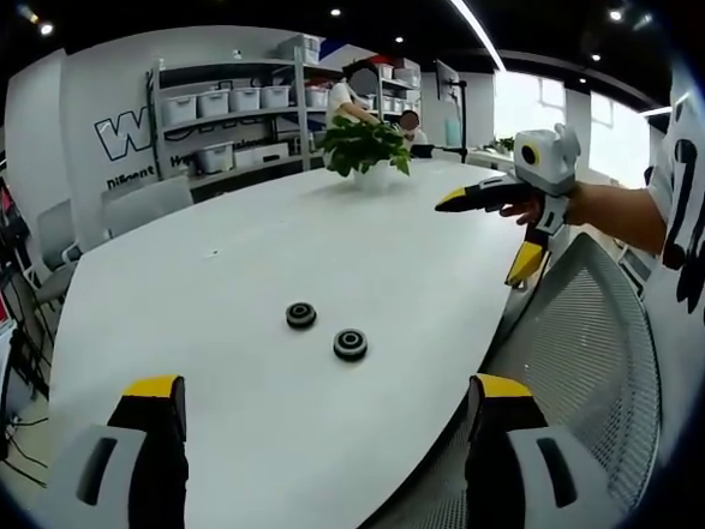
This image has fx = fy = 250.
### Between pixel column 183, row 240 and pixel column 131, row 227, what's closest to the camera? Use a full sentence.
Looking at pixel column 183, row 240 and pixel column 131, row 227, the camera sits closer to pixel column 183, row 240.

### dist pixel column 257, row 154 to pixel column 202, row 340? Use a full sentence.
As the crow flies, pixel column 257, row 154 to pixel column 202, row 340 is 249.7 centimetres.

### Ranking pixel column 551, row 196 and pixel column 249, row 340 by distance from the camera, which comes out farther? Use a full sentence.
Of pixel column 551, row 196 and pixel column 249, row 340, the camera is farther from pixel column 249, row 340.

### Tell me: pixel column 202, row 340 or pixel column 257, row 154, which is nearer the camera? Use a full sentence.
In this photo, of pixel column 202, row 340 and pixel column 257, row 154, the one closer to the camera is pixel column 202, row 340.

